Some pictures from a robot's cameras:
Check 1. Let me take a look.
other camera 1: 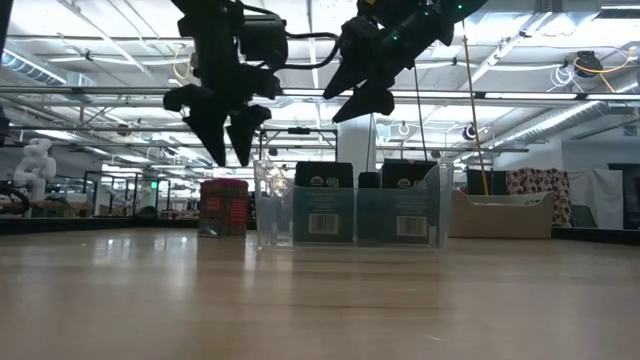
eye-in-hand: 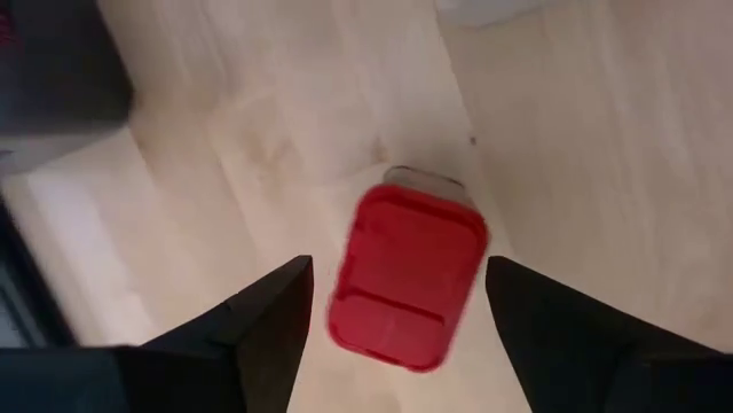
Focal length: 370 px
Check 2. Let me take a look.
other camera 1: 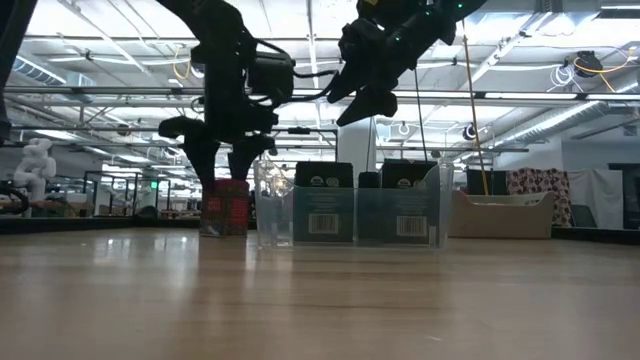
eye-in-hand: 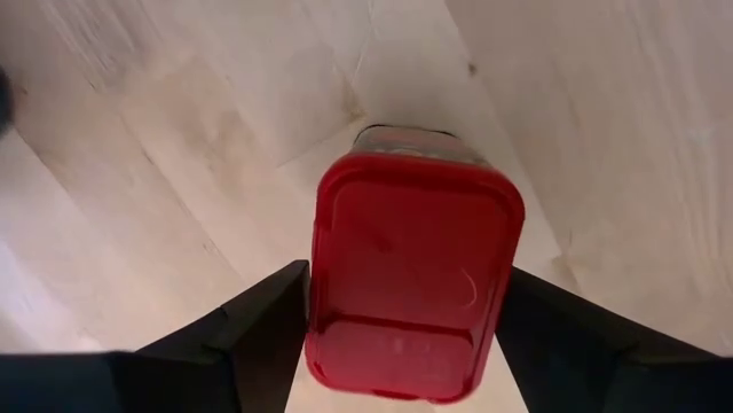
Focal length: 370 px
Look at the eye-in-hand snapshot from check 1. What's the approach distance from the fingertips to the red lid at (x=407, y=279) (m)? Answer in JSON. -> {"answer_m": 0.017}
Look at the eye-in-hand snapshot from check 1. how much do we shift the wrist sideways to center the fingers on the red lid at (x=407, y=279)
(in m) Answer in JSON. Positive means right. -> {"right_m": 0.003}
